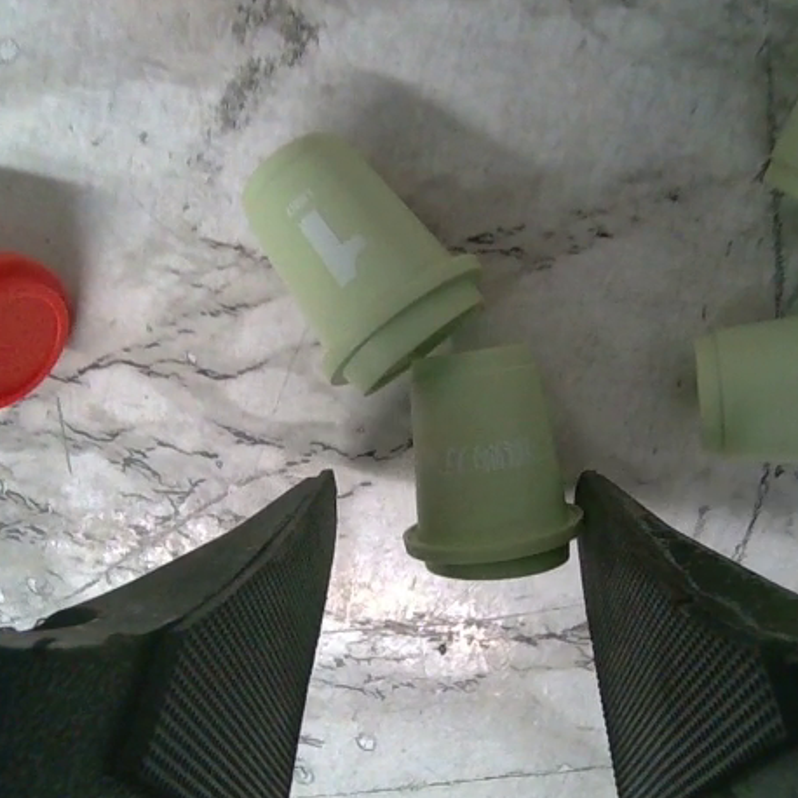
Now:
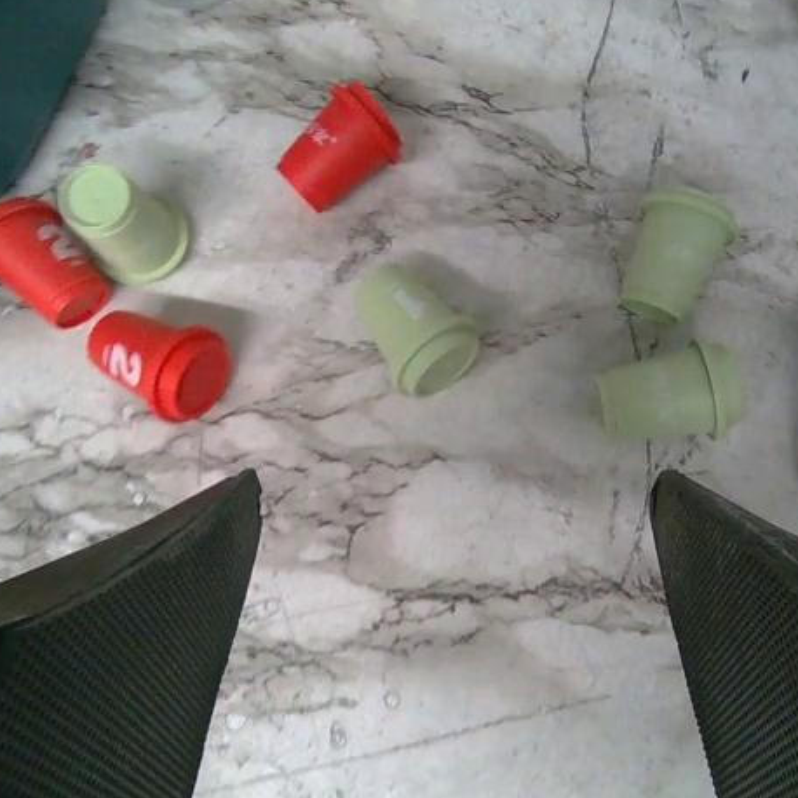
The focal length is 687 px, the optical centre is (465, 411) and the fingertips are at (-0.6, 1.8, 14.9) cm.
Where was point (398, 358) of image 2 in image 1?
[329, 339]
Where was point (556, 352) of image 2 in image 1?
[628, 269]
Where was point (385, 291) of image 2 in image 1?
[287, 212]
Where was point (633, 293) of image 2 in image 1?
[794, 183]
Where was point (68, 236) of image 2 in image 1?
out of view
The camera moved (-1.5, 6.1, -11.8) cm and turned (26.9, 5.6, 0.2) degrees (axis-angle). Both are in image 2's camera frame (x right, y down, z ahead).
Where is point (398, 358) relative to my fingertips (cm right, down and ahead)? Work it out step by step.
Same point in image 1: (329, 339)
Lens distortion: small
Corrected for the turn = (329, 339) rotated by (-26.9, -5.6, -0.2) degrees = (245, 677)
Parallax in y = 677 − 358 = 319 px
Pixels from centre = 677 − 411 = 266 px
Depth = (focal length × move down − pixels from centre × move ahead) ÷ parallax = (687 × 6.1 − 266 × (-11.8)) ÷ 319 = (4190.7 − (-3138.8)) ÷ 319 = 7329.5 ÷ 319 = 23.0 cm
Right of the camera = (x − centre x) × depth ÷ focal length = (398 − 465) × 23.0 ÷ 687 = -2.2 cm
Down from the camera = (y − centre y) × depth ÷ focal length = (358 − 411) × 23.0 ÷ 687 = -1.8 cm
Offset = (right, down, depth) − fingertips = (-2.2, -1.8, 23.0) − (-0.6, 1.8, 14.9) = (-1.6, -3.6, 8.1) cm
Between the fingers? no
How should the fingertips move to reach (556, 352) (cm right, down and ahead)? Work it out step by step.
Same point in image 1: (628, 269)
Lens distortion: small
Corrected for the turn = (628, 269) rotated by (-26.9, -5.6, -0.2) degrees = (559, 597)
Parallax in y = 597 − 352 = 245 px
Pixels from centre = 597 − 411 = 186 px
Depth = (focal length × move down − pixels from centre × move ahead) ÷ parallax = (687 × 6.1 − 186 × (-11.8)) ÷ 245 = (4190.7 − (-2194.8)) ÷ 245 = 6385.5 ÷ 245 = 26.1 cm
Right of the camera = (x − centre x) × depth ÷ focal length = (556 − 465) × 26.1 ÷ 687 = 3.5 cm
Down from the camera = (y − centre y) × depth ÷ focal length = (352 − 411) × 26.1 ÷ 687 = -2.2 cm
Offset = (right, down, depth) − fingertips = (3.5, -2.2, 26.1) − (-0.6, 1.8, 14.9) = (4.1, -4.0, 11.2) cm
Between the fingers? no
